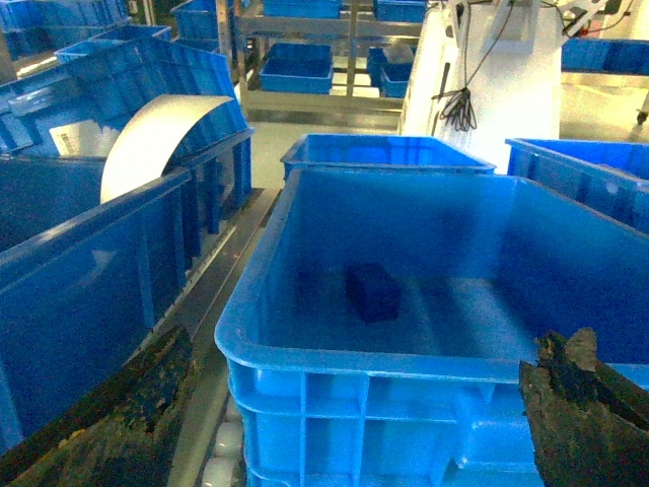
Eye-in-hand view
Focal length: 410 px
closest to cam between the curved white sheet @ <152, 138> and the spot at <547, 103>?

That's the curved white sheet @ <152, 138>.

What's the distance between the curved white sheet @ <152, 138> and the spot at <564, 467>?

Roughly 52.3 centimeters.

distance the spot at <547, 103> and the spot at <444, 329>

Best guess: 107.4 centimeters.

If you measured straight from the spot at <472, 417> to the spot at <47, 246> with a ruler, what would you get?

That's roughly 27.2 centimeters.

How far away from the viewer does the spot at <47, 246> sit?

Roughly 26.6 centimeters from the viewpoint.

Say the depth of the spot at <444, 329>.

Looks like 49.6 centimeters.

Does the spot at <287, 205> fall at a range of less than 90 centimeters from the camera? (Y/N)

Y

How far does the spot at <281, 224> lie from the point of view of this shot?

Roughly 33.8 centimeters from the viewpoint.

